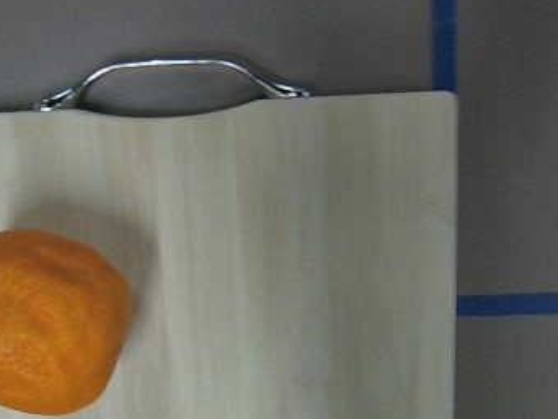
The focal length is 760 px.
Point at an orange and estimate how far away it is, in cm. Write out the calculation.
Pixel: (36, 313)
Edge pixels: (6, 405), (62, 236)
Span in pixels = √((62 − 6)² + (405 − 236)²) = 178 px
Actual span ≈ 7.0 cm
Depth = focal length × actual span ÷ span in pixels = 760 × 7.0 ÷ 178 = 29.9 cm
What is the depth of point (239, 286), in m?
0.326
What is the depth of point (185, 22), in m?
0.319
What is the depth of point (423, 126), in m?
0.309
